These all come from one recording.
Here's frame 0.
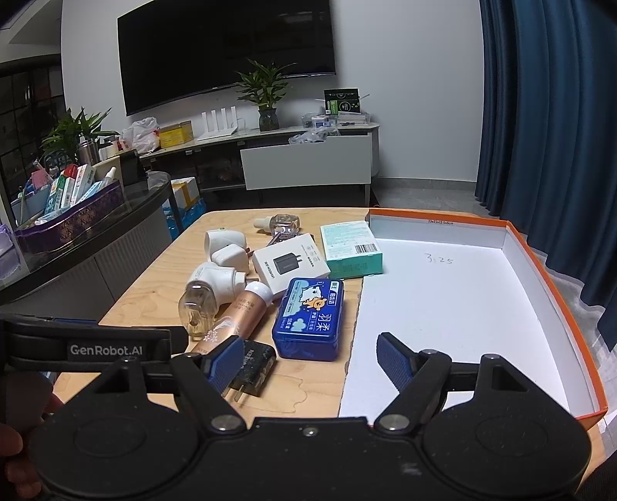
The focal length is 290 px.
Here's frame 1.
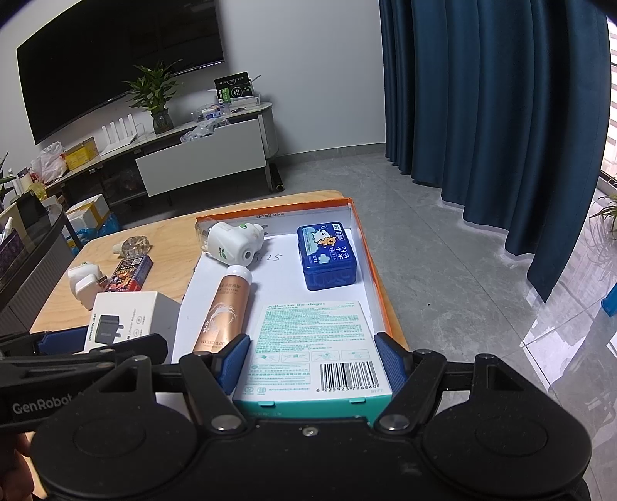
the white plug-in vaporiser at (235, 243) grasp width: 4.8 centimetres.
